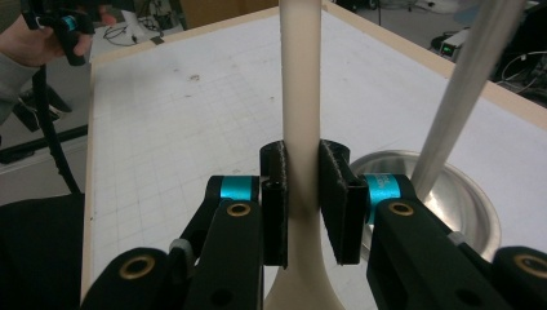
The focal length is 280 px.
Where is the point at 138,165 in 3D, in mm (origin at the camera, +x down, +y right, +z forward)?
(14, -168, 348)

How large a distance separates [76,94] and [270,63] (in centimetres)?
178.1

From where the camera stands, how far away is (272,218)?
77 mm

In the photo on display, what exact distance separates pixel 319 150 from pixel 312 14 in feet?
0.15

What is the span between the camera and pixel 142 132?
0.39m

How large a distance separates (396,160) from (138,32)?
232.0 cm

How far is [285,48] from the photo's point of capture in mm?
92

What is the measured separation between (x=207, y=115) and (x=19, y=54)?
0.952ft

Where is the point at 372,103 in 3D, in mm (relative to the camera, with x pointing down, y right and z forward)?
(-70, 137, 390)

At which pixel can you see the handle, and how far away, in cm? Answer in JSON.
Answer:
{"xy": [301, 78], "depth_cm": 9.2}

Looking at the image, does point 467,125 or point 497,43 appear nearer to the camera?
point 497,43

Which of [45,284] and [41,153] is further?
[41,153]

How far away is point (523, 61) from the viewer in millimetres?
1342

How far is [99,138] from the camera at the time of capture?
395 mm

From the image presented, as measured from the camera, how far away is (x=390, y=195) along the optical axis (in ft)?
0.25

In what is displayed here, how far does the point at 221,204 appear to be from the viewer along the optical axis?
70 mm

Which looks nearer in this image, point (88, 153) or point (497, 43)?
point (497, 43)

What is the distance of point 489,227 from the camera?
0.803ft
